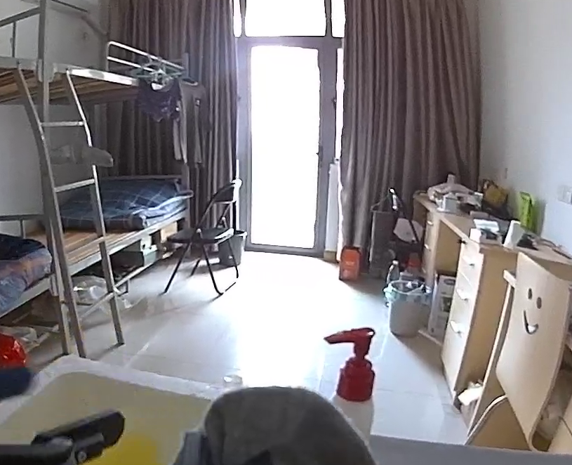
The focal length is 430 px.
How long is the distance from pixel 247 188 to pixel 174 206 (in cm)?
74.5

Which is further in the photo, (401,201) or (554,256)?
(401,201)

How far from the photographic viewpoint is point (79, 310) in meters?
2.01

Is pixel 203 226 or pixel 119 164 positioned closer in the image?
pixel 203 226

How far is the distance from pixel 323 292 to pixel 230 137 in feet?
5.11

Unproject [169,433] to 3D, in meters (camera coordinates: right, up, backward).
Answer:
(-0.078, -0.135, -0.261)

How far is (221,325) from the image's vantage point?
96.83 inches

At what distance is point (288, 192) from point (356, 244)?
30.15 inches

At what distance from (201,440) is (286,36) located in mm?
3987

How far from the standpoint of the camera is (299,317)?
2.64 metres

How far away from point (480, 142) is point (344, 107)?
1.18m

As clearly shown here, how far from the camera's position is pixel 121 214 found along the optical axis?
2.92 meters

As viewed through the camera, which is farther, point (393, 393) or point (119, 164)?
point (119, 164)

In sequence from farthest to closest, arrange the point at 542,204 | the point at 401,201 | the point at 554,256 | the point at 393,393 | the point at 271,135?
the point at 271,135, the point at 401,201, the point at 542,204, the point at 393,393, the point at 554,256

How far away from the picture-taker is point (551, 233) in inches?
78.70

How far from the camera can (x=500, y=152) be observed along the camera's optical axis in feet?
9.38

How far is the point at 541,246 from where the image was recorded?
1.86 metres

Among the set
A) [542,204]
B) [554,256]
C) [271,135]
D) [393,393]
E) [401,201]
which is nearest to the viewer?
[554,256]

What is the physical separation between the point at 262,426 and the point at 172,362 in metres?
2.05

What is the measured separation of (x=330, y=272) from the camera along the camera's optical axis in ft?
11.53

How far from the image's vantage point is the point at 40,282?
172.4cm

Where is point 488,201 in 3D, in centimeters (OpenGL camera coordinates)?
(134.4, 26.9, -265.5)

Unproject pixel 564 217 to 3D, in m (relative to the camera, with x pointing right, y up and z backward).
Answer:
(1.410, 0.165, -1.857)
